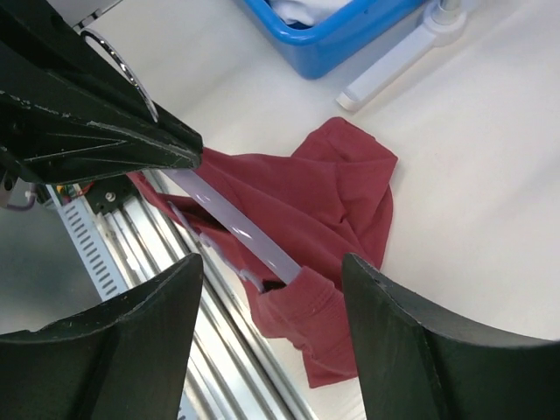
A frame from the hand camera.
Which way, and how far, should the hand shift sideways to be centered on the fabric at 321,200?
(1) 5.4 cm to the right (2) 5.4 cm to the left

1

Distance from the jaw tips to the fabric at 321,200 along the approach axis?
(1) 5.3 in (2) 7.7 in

2

